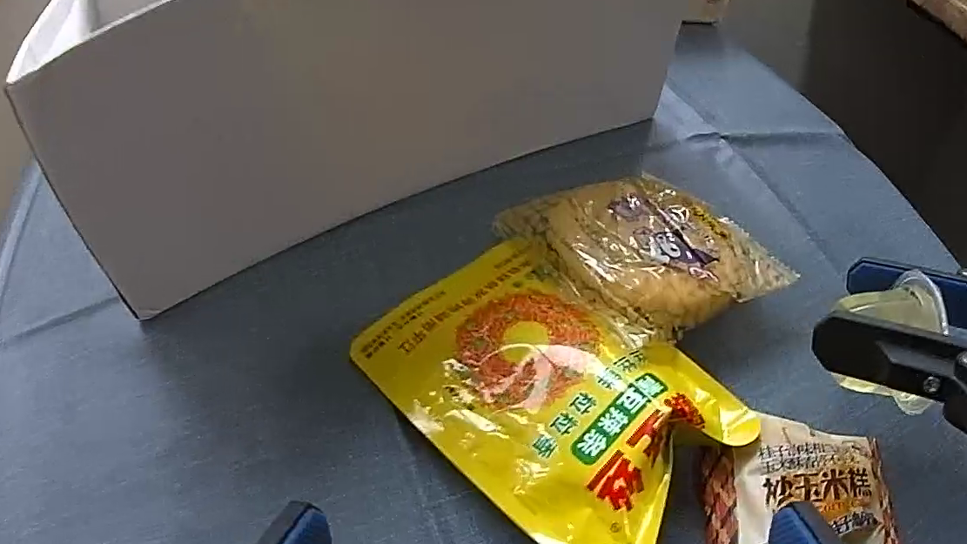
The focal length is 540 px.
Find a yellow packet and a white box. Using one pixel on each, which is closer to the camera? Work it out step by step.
Yellow packet: pixel (521, 382), depth ~ 16.5 cm
White box: pixel (256, 76), depth ~ 13.6 cm
Depths: 13.6 < 16.5
Closer to the camera: white box
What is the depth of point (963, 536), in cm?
16.8
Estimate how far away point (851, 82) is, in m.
0.701
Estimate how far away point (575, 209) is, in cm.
20.1
